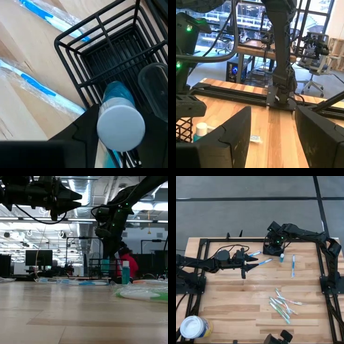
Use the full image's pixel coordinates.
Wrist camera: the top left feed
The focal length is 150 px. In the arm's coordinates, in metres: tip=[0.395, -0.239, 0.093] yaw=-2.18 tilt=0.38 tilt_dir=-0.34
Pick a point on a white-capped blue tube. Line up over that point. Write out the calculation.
White-capped blue tube: pixel (120, 122)
Where the gripper would land: (115, 110)
Gap right in the image ≈ 0.004 m
Gap up in the image ≈ 0.000 m
Image right, in the arm's axes = (cos(yaw), sin(yaw)) = (cos(-2.18), sin(-2.18)) = (-0.572, -0.820)
Image up, in the arm's axes = (-sin(yaw), cos(yaw)) = (0.820, -0.572)
Move = gap right × image right + gap up × image up = 0.004 × (-0.572, -0.820) + 0.000 × (0.820, -0.572) = (-0.002, -0.003) m
New position = tip + move = (0.395, -0.239) + (-0.002, -0.003) = (0.393, -0.242) m
Distance to move = √((-0.002)² + (-0.003)²) = 0.004 m
Lined up already (within 0.02 m)? 0.004 < 0.02, so yes
